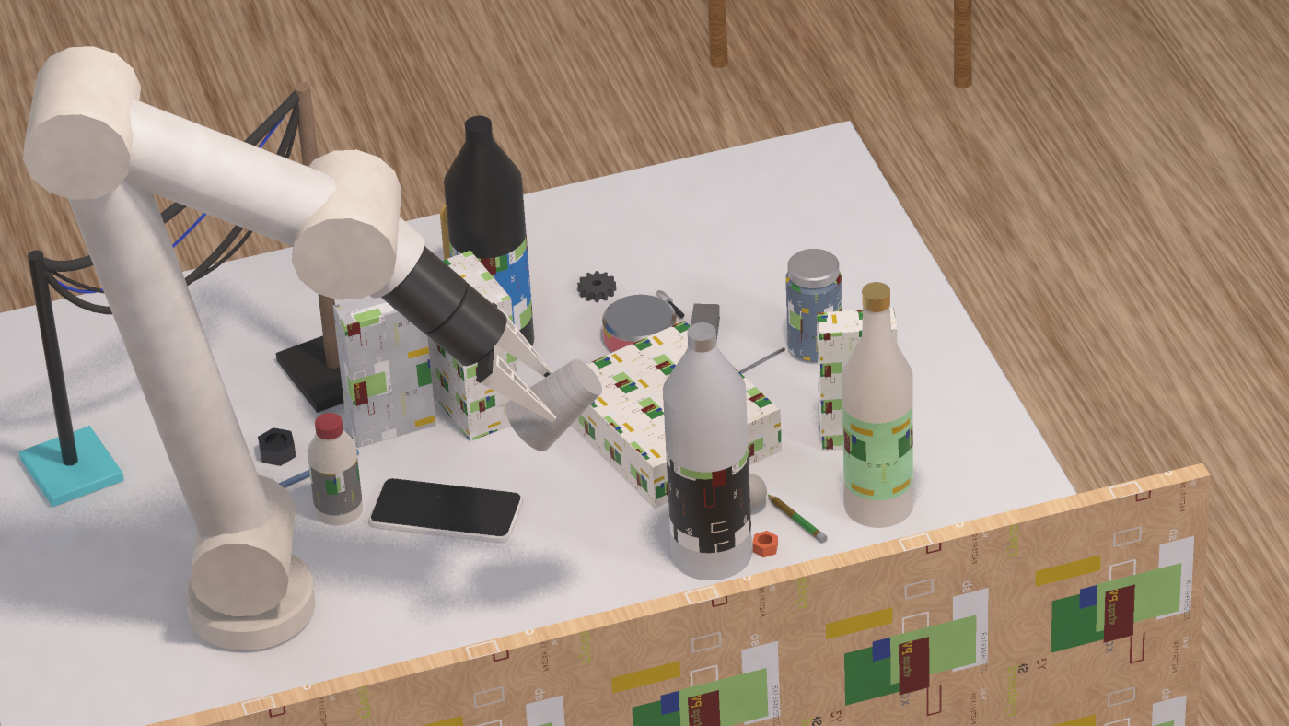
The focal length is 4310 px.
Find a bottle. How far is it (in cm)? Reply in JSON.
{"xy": [334, 473], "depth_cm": 470.4}
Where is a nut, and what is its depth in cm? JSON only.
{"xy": [276, 446], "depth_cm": 486.0}
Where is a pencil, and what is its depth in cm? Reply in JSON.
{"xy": [798, 519], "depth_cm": 471.4}
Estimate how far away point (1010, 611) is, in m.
4.360
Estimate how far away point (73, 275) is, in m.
6.330
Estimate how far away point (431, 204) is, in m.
6.423
